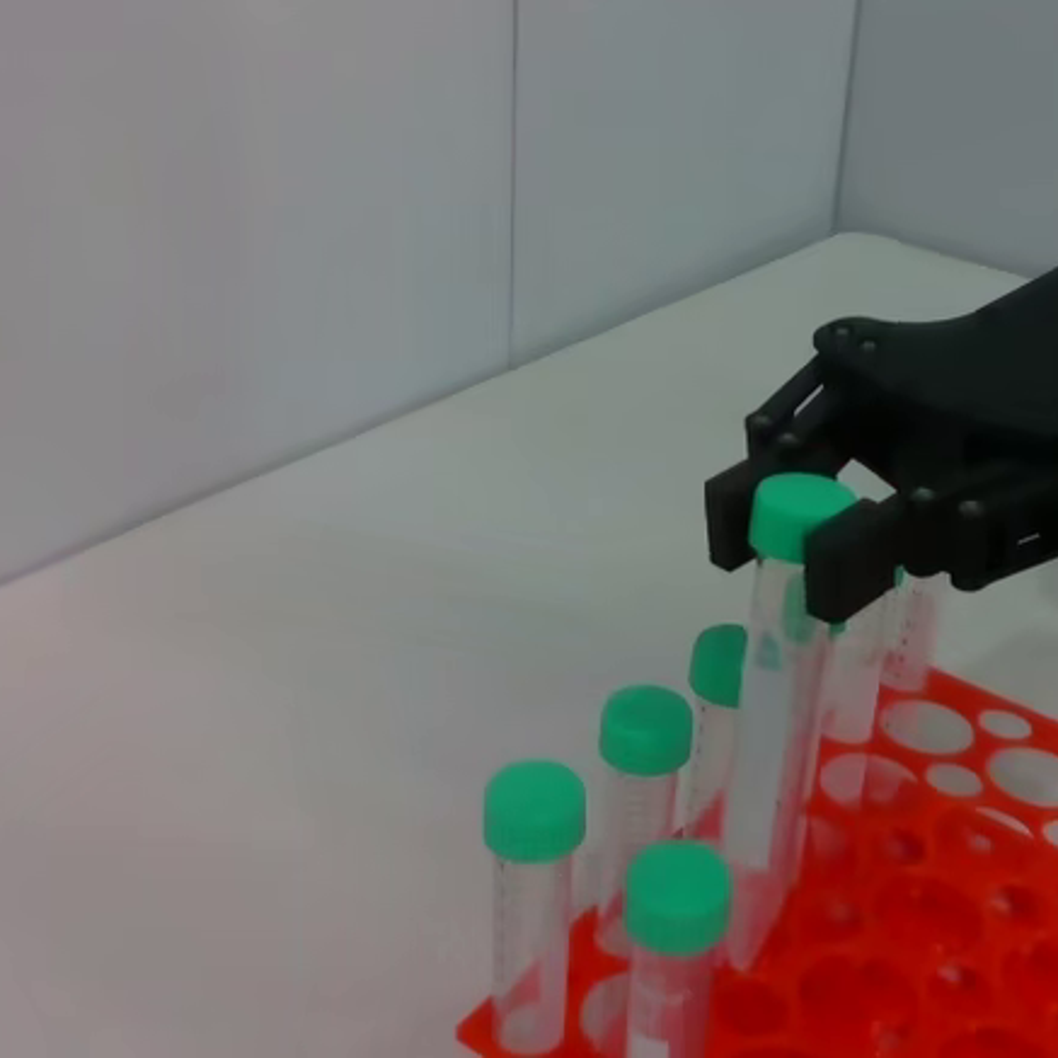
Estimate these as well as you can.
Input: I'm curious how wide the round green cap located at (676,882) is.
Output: 20 mm.
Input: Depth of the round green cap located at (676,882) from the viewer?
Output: 287 mm.
